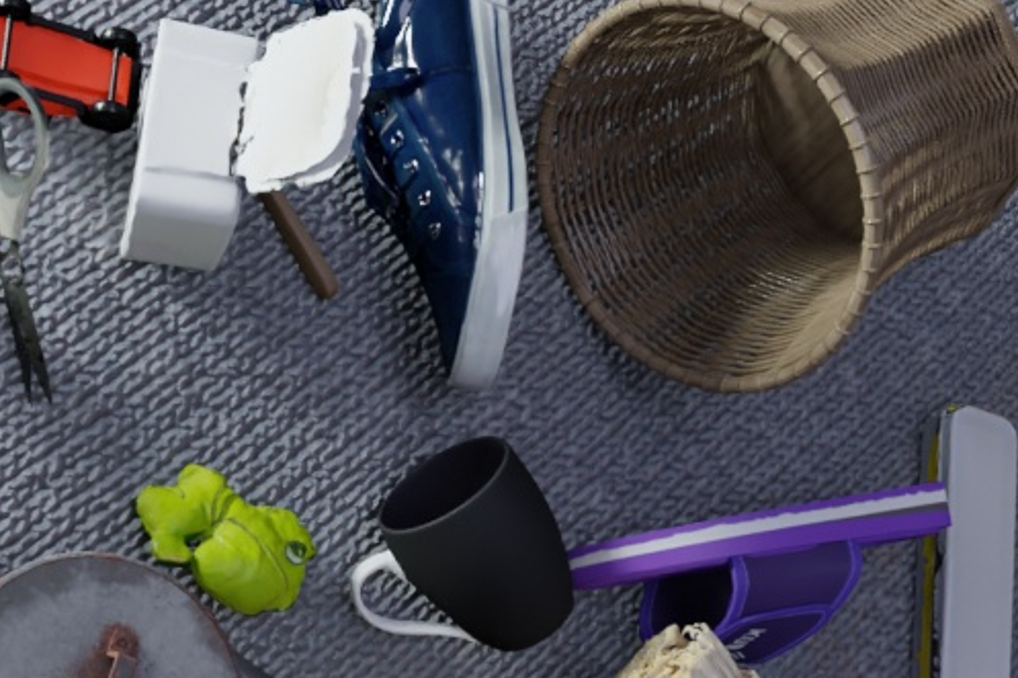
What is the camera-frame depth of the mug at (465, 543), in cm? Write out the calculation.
Edges: (424, 459), (541, 642)
Actual span across the view: about 11.9 cm
Apparent span = sqrt((541 - 424)^2 + (642 - 459)^2) = 217 px
Focal length: about 1880 px
Distance from the camera = focal length * actual span / apparent span = 1880 * 11.9 / 217 = 103.1 cm
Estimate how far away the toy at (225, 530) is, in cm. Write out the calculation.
Edges: (138, 494), (302, 583)
Actual span across the view: about 9.8 cm
Apparent span = sqrt((302 - 138)^2 + (583 - 494)^2) = 187 px
Distance from the camera = focal length * actual span / apparent span = 1880 * 9.8 / 187 = 98.5 cm
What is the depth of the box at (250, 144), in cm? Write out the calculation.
Edges: (206, 27), (206, 271)
Actual span across the view: about 12.2 cm
Apparent span = 271 - 27 = 244 px
Distance from the camera = focal length * actual span / apparent span = 1880 * 12.2 / 244 = 94.0 cm
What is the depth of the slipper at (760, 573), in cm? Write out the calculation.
Edges: (572, 583), (952, 518)
Actual span across the view: about 22.4 cm
Apparent span = sqrt((952 - 572)^2 + (583 - 518)^2) = 386 px
Distance from the camera = focal length * actual span / apparent span = 1880 * 22.4 / 386 = 109.1 cm
